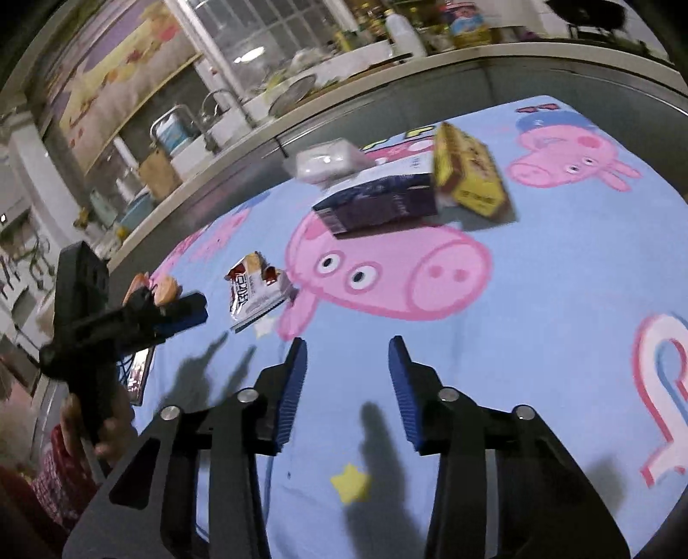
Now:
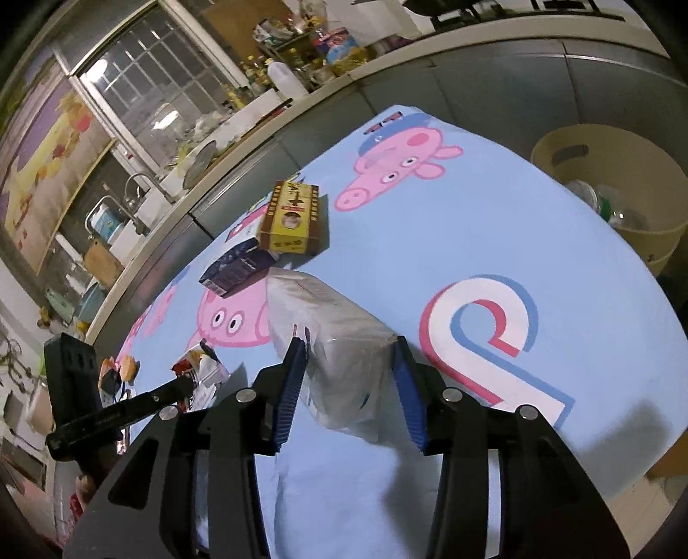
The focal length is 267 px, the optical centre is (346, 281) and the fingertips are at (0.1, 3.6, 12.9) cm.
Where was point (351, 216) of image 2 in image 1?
[536, 194]
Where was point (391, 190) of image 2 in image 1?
[577, 183]
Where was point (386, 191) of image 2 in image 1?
[572, 182]
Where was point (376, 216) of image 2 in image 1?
[565, 204]
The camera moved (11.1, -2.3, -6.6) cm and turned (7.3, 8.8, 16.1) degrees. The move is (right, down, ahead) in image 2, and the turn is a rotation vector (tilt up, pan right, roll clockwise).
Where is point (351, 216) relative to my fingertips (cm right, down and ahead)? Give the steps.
In image 1: (536, 194)
Lens distortion: too large to triangulate
Depth by eye ≈ 28.1 cm
Right of the camera ≈ 0.6 cm
Down from the camera ≈ -7.0 cm
Offset = (right, down, depth) - fingertips = (0.6, -7.0, 28.1) - (0.1, 3.6, 12.9) = (0.5, -10.6, 15.2) cm
Is that point where the fingertips would close? no
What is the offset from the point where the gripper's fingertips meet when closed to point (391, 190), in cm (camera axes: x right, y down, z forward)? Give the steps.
In image 1: (577, 183)
Lens distortion: too large to triangulate
Depth by eye ≈ 27.0 cm
Right of the camera ≈ 4.7 cm
Down from the camera ≈ -9.8 cm
Offset = (right, down, depth) - fingertips = (4.7, -9.8, 27.0) - (0.1, 3.6, 12.9) = (4.6, -13.4, 14.1) cm
Is that point where the fingertips would close? no
